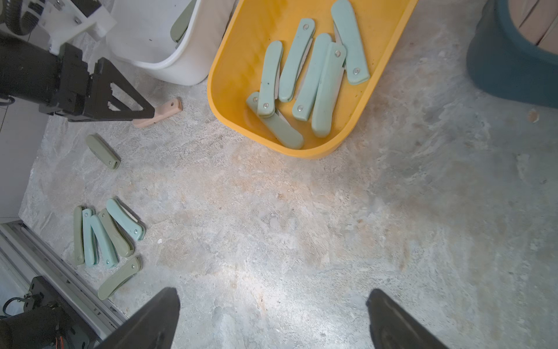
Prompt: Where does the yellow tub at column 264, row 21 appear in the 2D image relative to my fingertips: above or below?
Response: Above

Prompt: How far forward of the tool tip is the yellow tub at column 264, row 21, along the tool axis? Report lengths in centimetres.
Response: 24.2 cm

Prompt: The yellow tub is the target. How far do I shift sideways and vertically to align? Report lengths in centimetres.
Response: Left by 1.1 cm, up by 14.9 cm

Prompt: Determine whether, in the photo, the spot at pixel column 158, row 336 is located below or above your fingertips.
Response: Below

